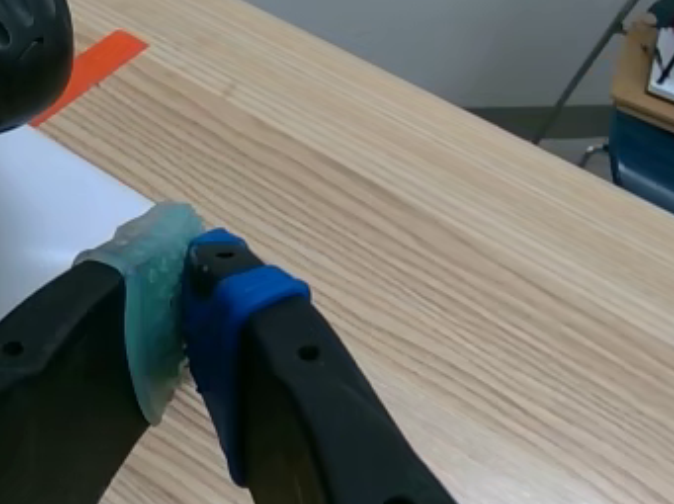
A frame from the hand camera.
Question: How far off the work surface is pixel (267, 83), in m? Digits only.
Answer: 0.000

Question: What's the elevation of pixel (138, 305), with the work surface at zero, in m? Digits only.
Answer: 0.145

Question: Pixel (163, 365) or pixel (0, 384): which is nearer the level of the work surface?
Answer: pixel (163, 365)

